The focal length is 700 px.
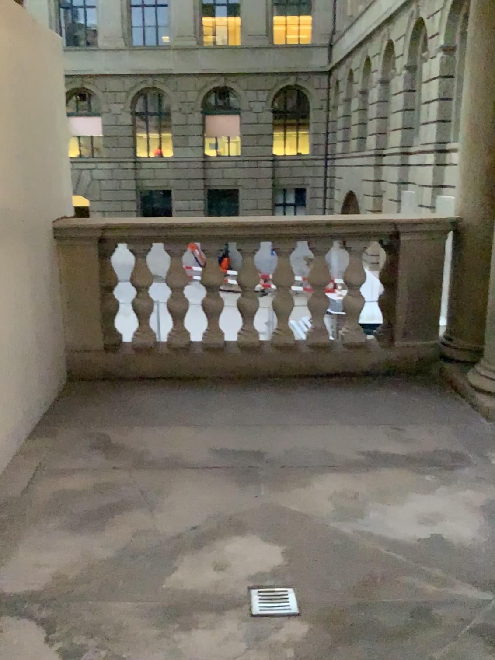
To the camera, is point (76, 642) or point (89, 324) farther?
point (89, 324)

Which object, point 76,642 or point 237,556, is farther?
point 237,556

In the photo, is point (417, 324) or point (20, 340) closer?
point (20, 340)

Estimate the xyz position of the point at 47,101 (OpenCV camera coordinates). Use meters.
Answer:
(-1.14, -1.30, 3.93)

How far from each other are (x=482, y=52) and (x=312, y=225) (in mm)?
1355

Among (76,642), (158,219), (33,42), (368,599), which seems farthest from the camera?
(158,219)

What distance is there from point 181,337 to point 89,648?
2.68 metres

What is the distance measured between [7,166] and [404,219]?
2.30m

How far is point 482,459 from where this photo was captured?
10.5 ft

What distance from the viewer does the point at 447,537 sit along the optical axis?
252 centimetres

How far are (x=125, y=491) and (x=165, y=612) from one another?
2.74ft

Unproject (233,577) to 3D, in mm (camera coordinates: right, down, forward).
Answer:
(-44, 808, 2266)

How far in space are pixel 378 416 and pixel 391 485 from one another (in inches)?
31.8

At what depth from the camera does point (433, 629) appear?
2.01 m

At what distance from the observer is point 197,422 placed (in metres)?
3.59

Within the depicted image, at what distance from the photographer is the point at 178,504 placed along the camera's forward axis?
2.75 m

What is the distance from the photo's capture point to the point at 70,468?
3.04m

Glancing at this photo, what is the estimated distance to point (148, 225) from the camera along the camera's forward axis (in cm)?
420

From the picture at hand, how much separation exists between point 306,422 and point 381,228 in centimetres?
139

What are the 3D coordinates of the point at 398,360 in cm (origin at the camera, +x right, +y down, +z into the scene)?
(95, 19, 444)

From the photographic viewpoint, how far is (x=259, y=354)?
4.41 m

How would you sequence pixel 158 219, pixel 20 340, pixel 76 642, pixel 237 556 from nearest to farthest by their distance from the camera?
pixel 76 642 → pixel 237 556 → pixel 20 340 → pixel 158 219

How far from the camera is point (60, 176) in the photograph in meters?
4.17
